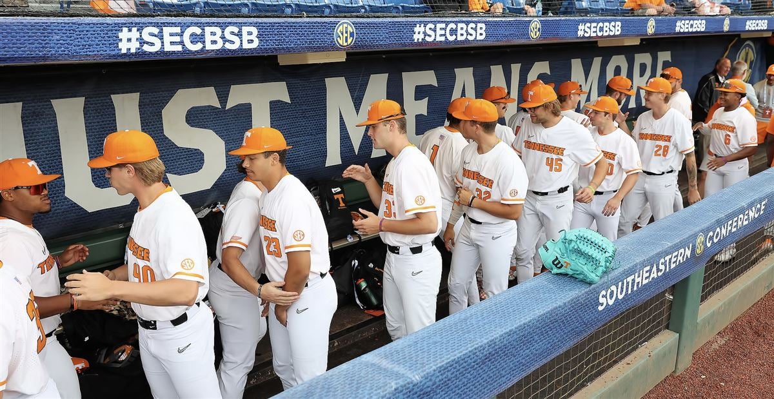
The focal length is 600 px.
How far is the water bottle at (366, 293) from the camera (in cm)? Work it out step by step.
Edge pixels: (361, 278), (374, 309)
True span ≈ 25.0 cm
Apparent span = √((374 − 361)² + (309 − 278)²) = 34 px
Depth = focal length × true span ÷ apparent span = 600 × 25.0 ÷ 34 = 441.2 cm
